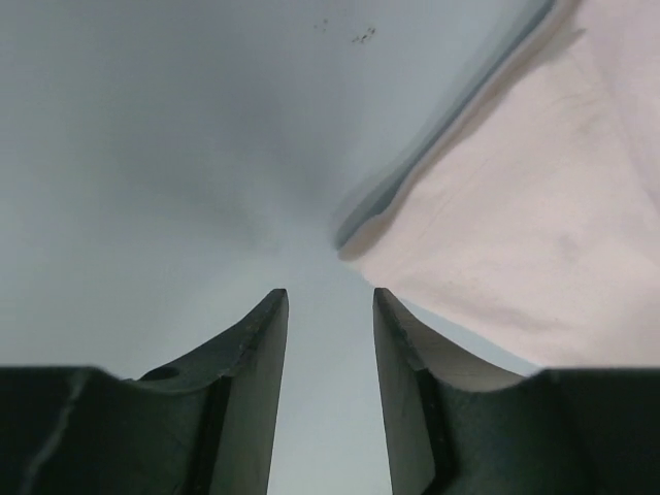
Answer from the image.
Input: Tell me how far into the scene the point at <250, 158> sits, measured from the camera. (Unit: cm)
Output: 14.6 cm.
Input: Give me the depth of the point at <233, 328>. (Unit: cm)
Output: 10.5 cm.
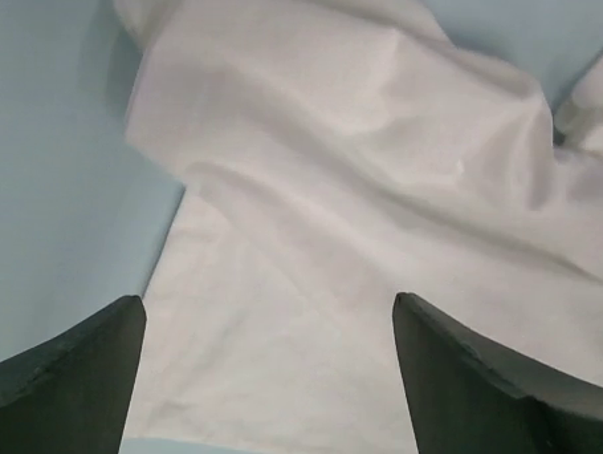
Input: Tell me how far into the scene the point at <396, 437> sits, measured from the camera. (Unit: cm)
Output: 35.4 cm.
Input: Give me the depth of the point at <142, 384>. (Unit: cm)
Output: 27.9 cm.
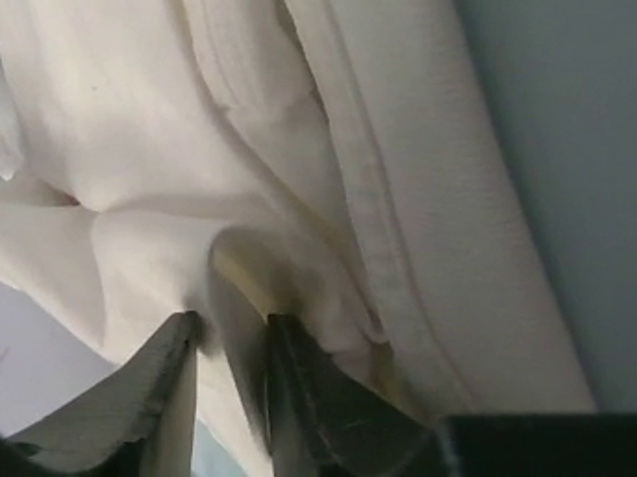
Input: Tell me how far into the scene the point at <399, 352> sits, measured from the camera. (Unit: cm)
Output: 11.3 cm.
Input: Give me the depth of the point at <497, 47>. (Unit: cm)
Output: 7.1 cm.
